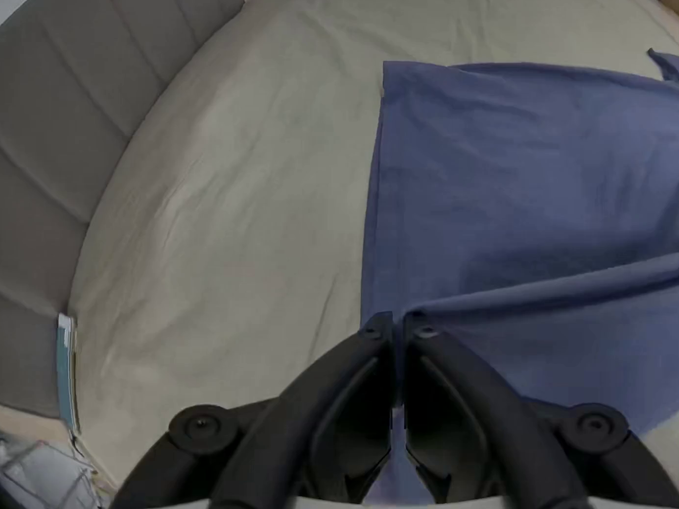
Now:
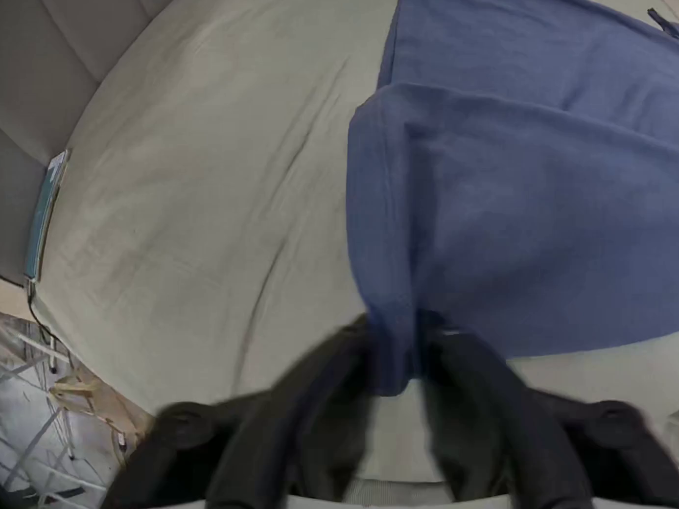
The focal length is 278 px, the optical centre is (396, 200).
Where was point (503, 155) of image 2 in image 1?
hidden
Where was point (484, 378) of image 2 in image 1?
on the gripper
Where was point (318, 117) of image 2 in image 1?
hidden
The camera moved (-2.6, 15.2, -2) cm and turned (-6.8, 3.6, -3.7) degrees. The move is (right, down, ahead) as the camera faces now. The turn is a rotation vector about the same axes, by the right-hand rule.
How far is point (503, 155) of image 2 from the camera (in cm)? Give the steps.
Same point in image 1: hidden, so can't triangulate
Estimated depth ~ 17.0 cm
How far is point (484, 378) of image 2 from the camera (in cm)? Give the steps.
Same point in image 1: it moves with the camera, so can't triangulate
Estimated depth ~ 6.2 cm
